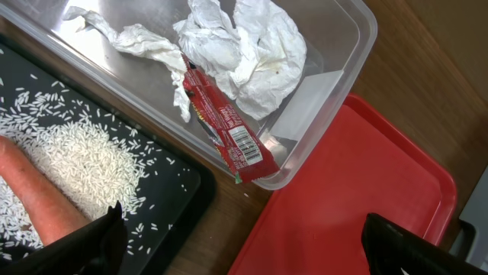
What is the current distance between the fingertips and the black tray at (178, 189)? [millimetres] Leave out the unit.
197
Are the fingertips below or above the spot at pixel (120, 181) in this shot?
below
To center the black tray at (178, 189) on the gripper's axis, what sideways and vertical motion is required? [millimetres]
left by 73 and down by 101
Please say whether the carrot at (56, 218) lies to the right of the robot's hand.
nope
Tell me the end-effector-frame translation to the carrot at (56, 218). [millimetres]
left by 167, down by 88 and forward by 94
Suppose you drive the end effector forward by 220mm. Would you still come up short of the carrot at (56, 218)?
nope
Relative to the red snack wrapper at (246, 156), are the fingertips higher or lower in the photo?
lower
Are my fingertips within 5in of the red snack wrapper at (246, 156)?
yep
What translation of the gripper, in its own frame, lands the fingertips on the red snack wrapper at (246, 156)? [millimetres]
right by 2, down by 24 and forward by 95
